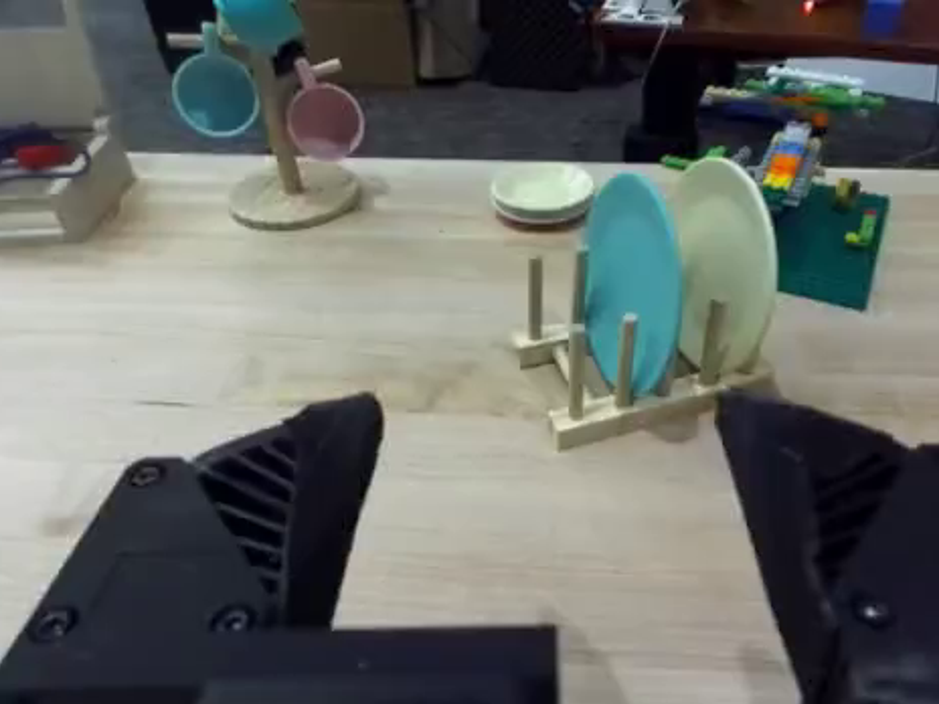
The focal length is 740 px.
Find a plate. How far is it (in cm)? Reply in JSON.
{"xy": [632, 261], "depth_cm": 37.0}
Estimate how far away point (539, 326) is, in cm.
42.4
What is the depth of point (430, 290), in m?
0.496
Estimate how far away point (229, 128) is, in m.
0.529
